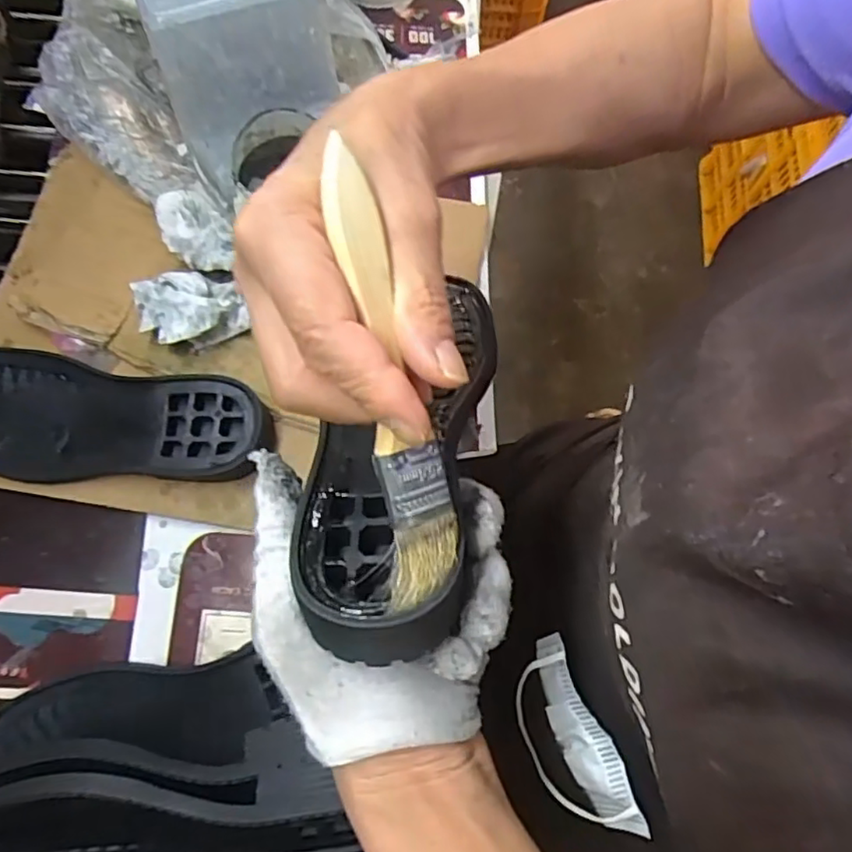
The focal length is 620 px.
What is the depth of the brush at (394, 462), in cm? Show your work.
Edge pixels: (334, 131), (420, 605)
True size across the line of sight ≈ 14.9 cm
Size in the image = √((420 - 334)² + (605 - 131)²) = 482 px
Depth = focal length · true size / size in the image = 620 · 14.9 / 482 = 19.2 cm
